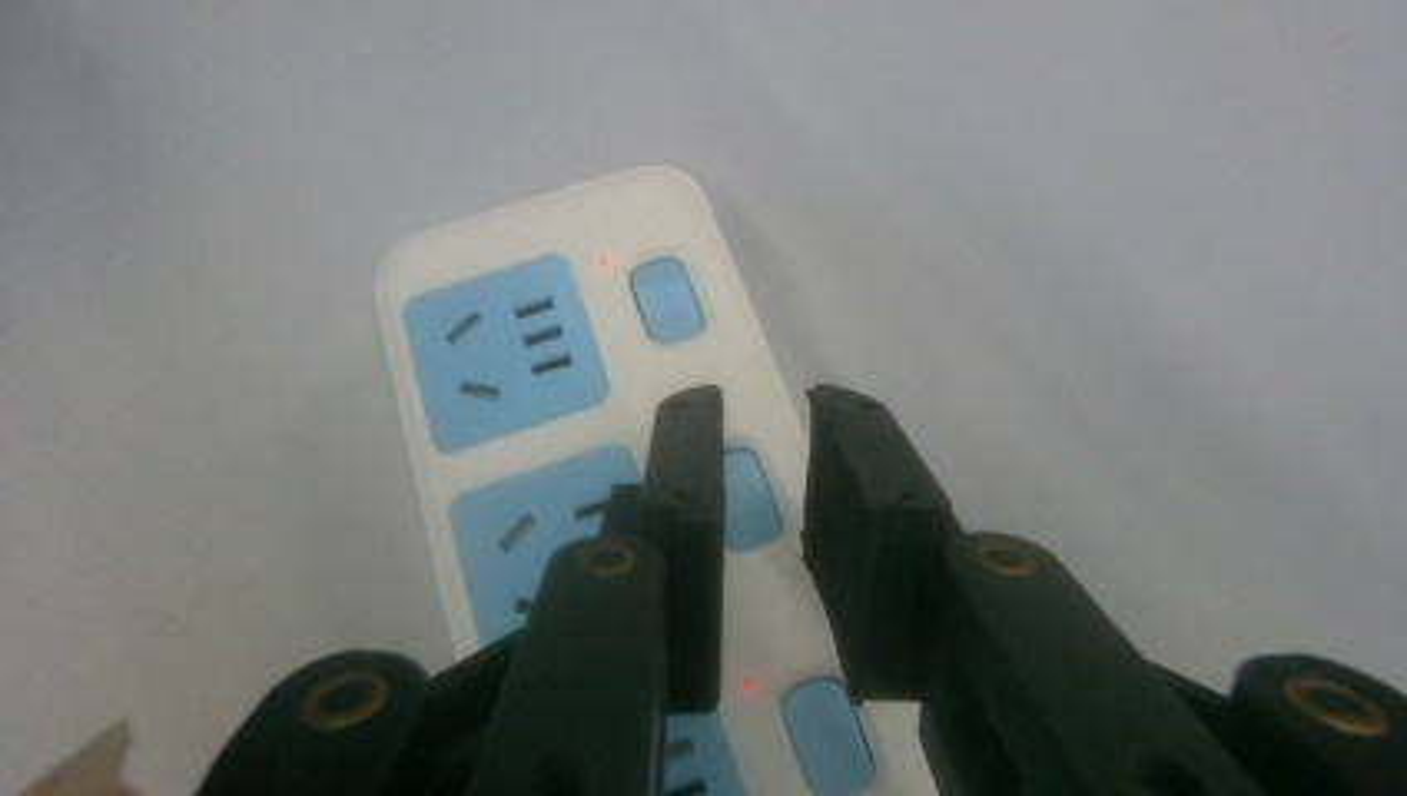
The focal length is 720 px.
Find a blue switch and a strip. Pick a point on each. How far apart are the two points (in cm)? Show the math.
Blue switch: pixel (668, 300), depth ≈ 14.5 cm
Strip: pixel (549, 383), depth ≈ 13.8 cm
Offset across the image ≈ 2.8 cm
Depth offset = 14.5 - 13.8 = 0.7 cm
Straight-line distance = √(offset across the image² + depth offset²) = √(2.8² + 0.7²) = 2.9 cm
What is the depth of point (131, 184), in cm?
18.6
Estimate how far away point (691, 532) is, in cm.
7.5
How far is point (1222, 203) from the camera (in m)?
0.19
